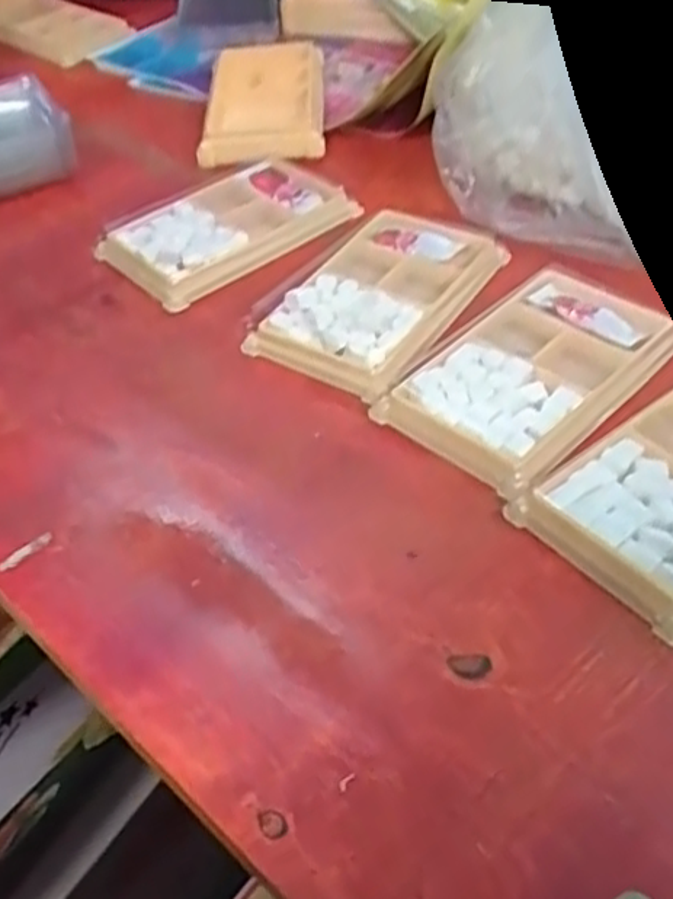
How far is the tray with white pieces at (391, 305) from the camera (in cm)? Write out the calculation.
Edges: (241, 349), (510, 256)
Real size ≈ 14.6 cm
Size in the image = sqrt((510 - 241)^2 + (349 - 256)^2) = 285 px
Focal length ≈ 880 px
Depth = focal length * real size / size in the image = 880 * 14.6 / 285 = 45.1 cm
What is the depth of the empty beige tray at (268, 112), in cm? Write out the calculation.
Edges: (196, 149), (325, 148)
Real size ≈ 8.9 cm
Size in the image = sqrt((325 - 196)^2 + (149 - 148)^2) = 129 px
Depth = focal length * real size / size in the image = 880 * 8.9 / 129 = 60.7 cm
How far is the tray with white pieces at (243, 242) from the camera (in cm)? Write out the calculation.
Edges: (94, 255), (362, 208)
Real size ≈ 15.7 cm
Size in the image = sqrt((362 - 94)^2 + (255 - 208)^2) = 272 px
Depth = focal length * real size / size in the image = 880 * 15.7 / 272 = 50.8 cm
